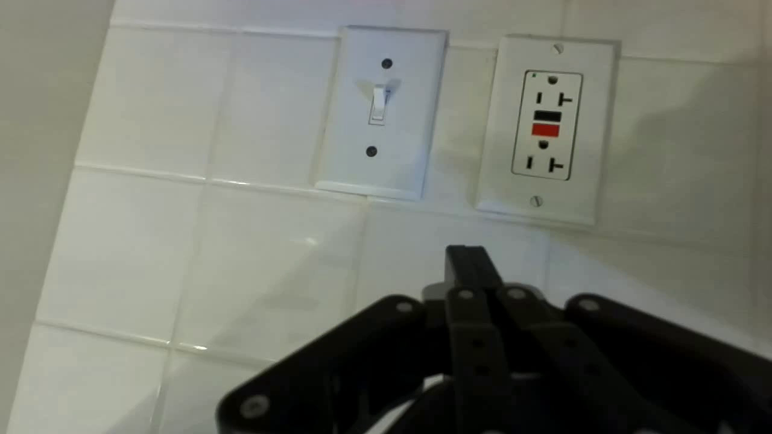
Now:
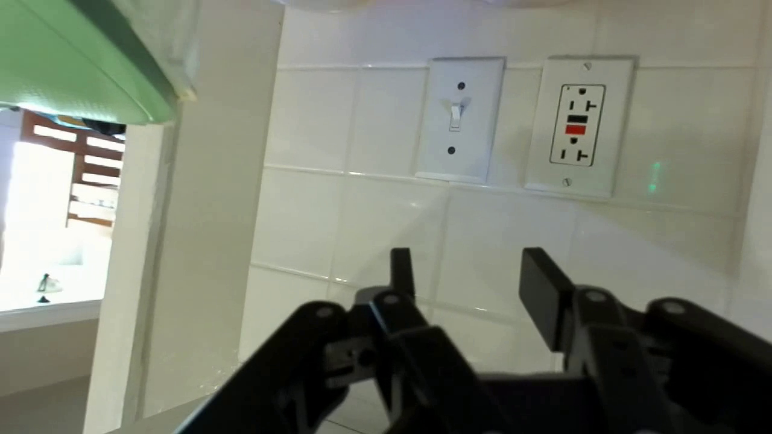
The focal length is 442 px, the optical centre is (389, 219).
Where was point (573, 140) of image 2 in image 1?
[542, 143]
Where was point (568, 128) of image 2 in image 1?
[535, 128]
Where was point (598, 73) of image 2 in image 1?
[572, 59]
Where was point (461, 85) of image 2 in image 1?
[386, 63]
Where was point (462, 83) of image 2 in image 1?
[388, 60]
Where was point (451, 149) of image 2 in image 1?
[371, 150]
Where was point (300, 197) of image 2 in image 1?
[131, 215]
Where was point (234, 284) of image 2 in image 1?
[3, 356]
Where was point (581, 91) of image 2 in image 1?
[551, 80]
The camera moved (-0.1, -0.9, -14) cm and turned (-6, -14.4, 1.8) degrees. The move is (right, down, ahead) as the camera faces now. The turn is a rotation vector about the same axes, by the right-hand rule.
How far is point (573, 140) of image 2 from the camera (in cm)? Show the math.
Same point in image 1: (542, 143)
Lens distortion: small
Corrected for the turn = (542, 143) rotated by (6, 14.4, -1.8) degrees = (684, 73)
Shift in x = 684 - 573 = 111 px
Pixels from centre = 684 - 389 = 295 px
Depth = (focal length · move right - pixels from centre · move ahead) / shift = (442 · (-0.1) - 295 · (-14)) / 111 = (-44.2 - (-4130)) / 111 = 4085.8 / 111 = 36.8 cm
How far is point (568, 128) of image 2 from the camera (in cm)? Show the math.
Same point in image 1: (535, 128)
Lens distortion: small
Corrected for the turn = (535, 128) rotated by (6, 14.4, -1.8) degrees = (675, 56)
Shift in x = 675 - 568 = 107 px
Pixels from centre = 675 - 389 = 286 px
Depth = (focal length · move right - pixels from centre · move ahead) / shift = (442 · (-0.1) - 286 · (-14)) / 107 = (-44.2 - (-4004)) / 107 = 3959.8 / 107 = 37.0 cm
